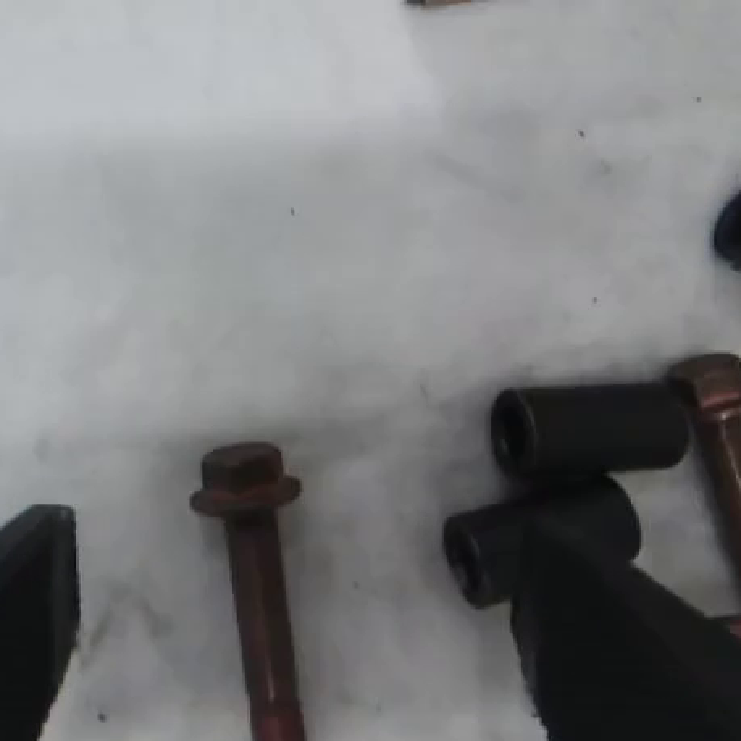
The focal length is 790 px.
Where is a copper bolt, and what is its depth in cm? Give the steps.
Location: (257, 620)
Opposite edges: (244, 444), (253, 738)
Span in pixels = sqrt((253 - 244)^2 + (738 - 444)^2) = 294 px
Physical span ≈ 5.4 cm
Depth = focal length * physical span / span in pixels = 790 * 5.4 / 294 = 14.5 cm
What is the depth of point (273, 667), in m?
0.14
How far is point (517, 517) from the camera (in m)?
0.15
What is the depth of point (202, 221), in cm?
15.7
